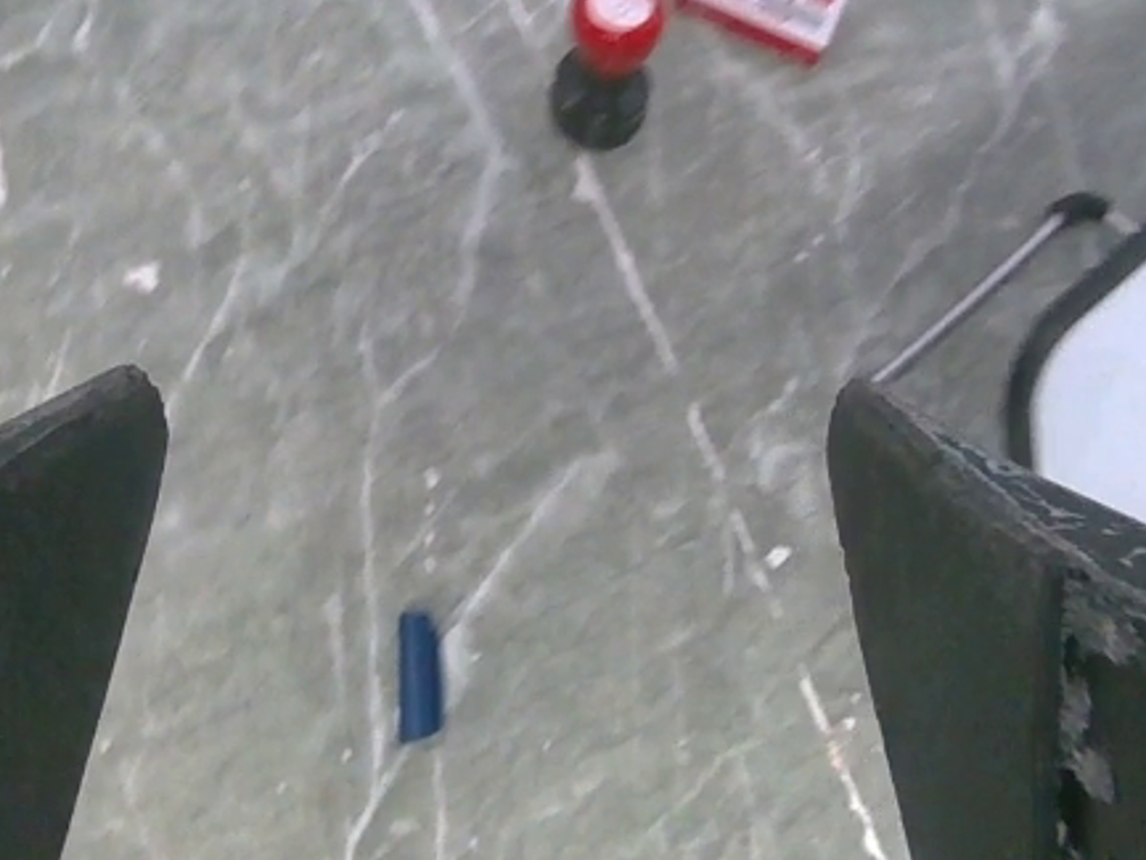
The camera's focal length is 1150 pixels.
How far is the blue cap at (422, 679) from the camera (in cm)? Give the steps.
True span ~ 4.2 cm
Endpoints: (422, 607), (422, 739)
Span in the image = 739 - 607 = 132 px
Distance = focal length * true span / span in the image = 1150 * 4.2 / 132 = 36.6 cm
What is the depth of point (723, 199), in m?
0.47
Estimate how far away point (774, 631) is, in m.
0.40
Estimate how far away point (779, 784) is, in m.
0.38
